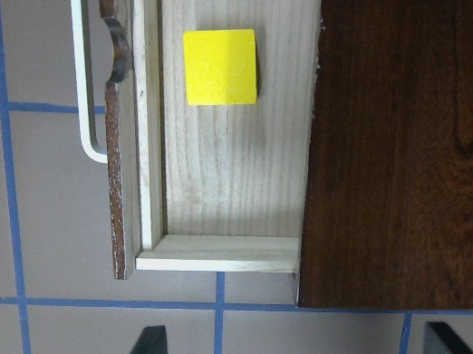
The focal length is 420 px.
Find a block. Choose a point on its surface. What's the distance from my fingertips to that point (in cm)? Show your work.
Where the fingertips would meet: pixel (292, 333), depth ≈ 16.0 cm
Block: pixel (219, 56), depth ≈ 28.6 cm
Forward = object depth - fingertip depth = 28.6 - 16.0 = 12.6 cm
Right of the fingertips ≈ -4.0 cm
Down from the fingertips ≈ -14.4 cm
Straight-line distance = √(forward² + right² + down²) = √(12.6² + (-4.0)² + (-14.4)²) = 19.5 cm
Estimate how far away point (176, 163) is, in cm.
35.4
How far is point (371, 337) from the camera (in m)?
0.544
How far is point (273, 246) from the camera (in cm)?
35.0
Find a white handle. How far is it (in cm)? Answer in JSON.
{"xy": [95, 151], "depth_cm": 32.3}
